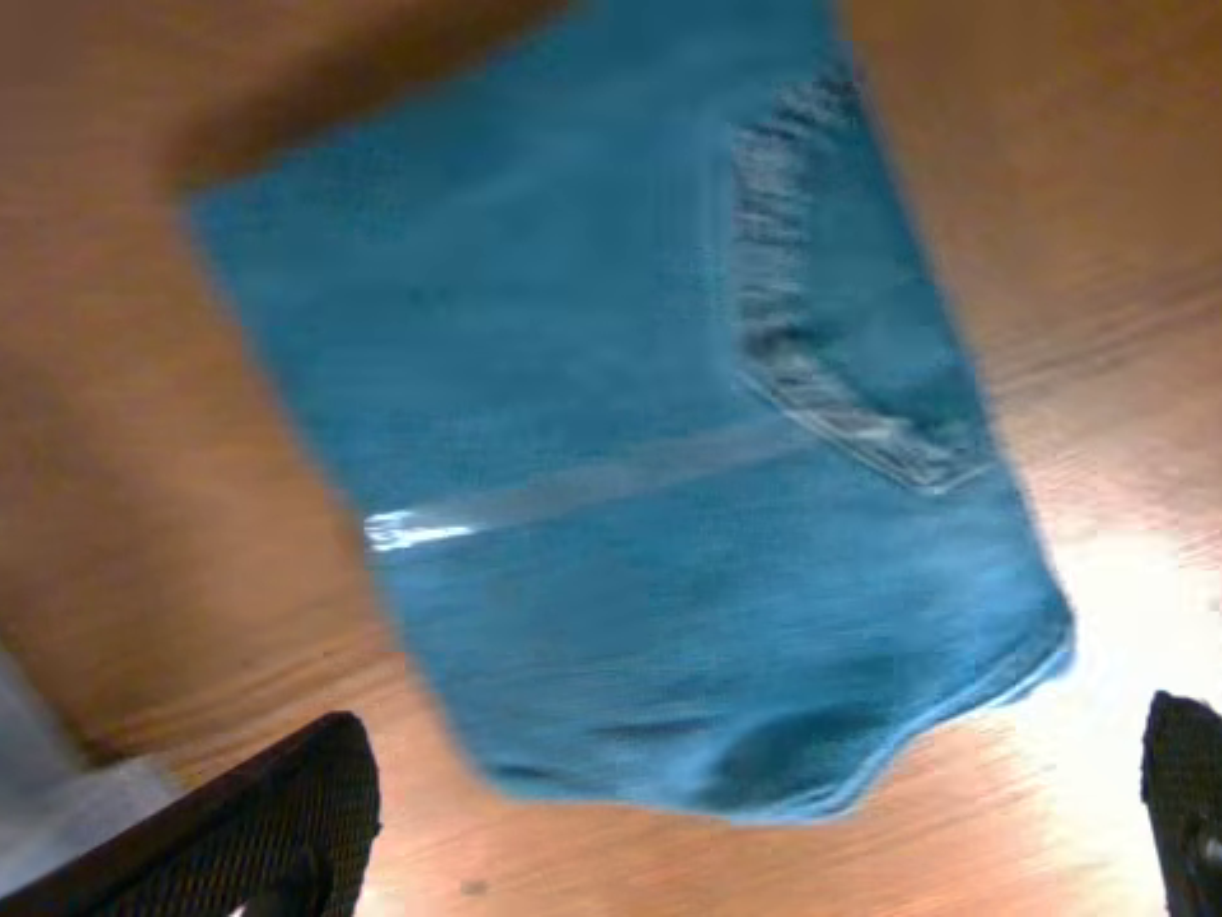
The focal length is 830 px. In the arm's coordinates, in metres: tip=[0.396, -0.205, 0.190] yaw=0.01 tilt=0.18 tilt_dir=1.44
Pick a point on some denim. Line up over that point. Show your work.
Denim: pixel (655, 459)
Where the gripper would land: (711, 426)
Error right in the picture ≈ -0.019 m
Error up in the picture ≈ -0.012 m
Picture right, in the arm's axes = (cos(yaw), sin(yaw)) = (cos(0.01), sin(0.01)) = (1.000, 0.010)
Picture up, in the arm's axes = (-sin(yaw), cos(yaw)) = (-0.010, 1.000)
Move = error right × picture right + error up × picture up = -0.019 × (1.000, 0.010) + (-0.012) × (-0.010, 1.000) = (-0.019, -0.012) m
Goal = tip + move = (0.396, -0.205) + (-0.019, -0.012) = (0.377, -0.217) m
Length of the move = √((-0.019)² + (-0.012)²) = 0.022 m
Lined up before moving (within 0.02 m)? 0.022 ≥ 0.02, so no
